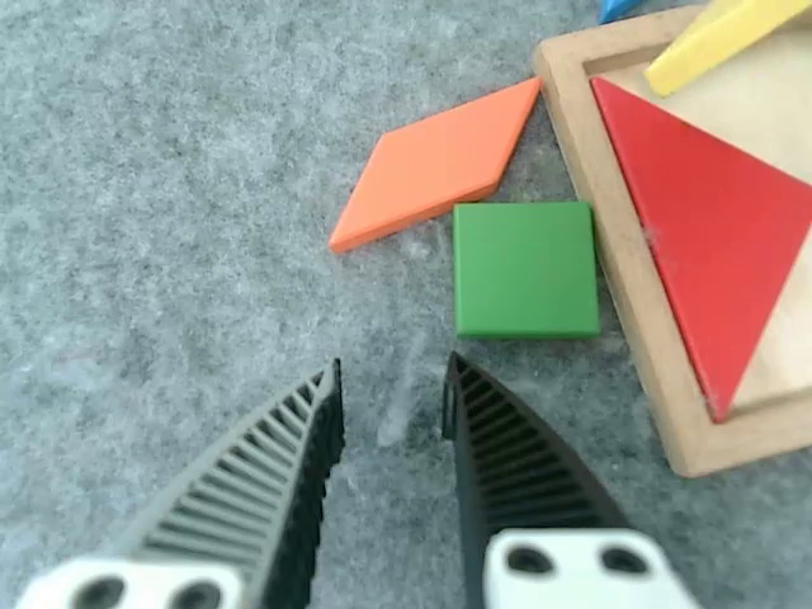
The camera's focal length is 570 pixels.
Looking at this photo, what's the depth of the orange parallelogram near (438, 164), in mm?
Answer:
Approximately 156 millimeters
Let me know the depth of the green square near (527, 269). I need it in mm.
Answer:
Approximately 145 millimeters
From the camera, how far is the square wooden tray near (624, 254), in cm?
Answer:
Approximately 14.7 centimeters
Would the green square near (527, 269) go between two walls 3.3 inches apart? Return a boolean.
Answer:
True
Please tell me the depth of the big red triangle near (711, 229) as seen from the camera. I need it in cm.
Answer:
Approximately 14.8 centimeters
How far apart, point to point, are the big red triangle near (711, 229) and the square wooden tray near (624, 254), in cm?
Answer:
Approximately 2.4 centimeters
